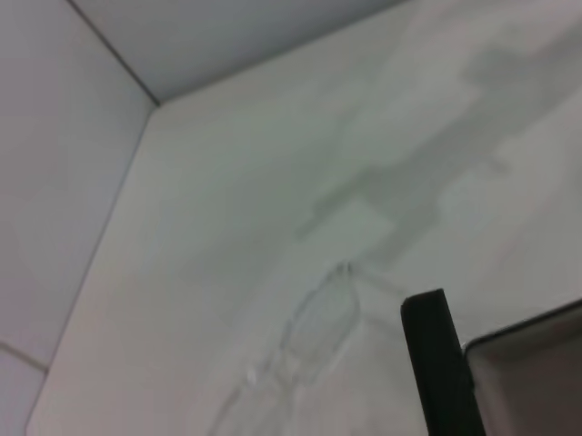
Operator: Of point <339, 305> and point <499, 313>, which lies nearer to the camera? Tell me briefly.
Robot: Should be point <499, 313>.
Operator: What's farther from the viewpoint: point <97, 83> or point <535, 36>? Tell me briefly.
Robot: Looks like point <97, 83>.
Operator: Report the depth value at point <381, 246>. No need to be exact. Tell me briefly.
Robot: Depth: 398 mm.
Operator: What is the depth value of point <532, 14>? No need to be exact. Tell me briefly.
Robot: 481 mm or so.
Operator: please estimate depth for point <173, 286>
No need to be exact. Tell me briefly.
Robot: Approximately 482 mm.
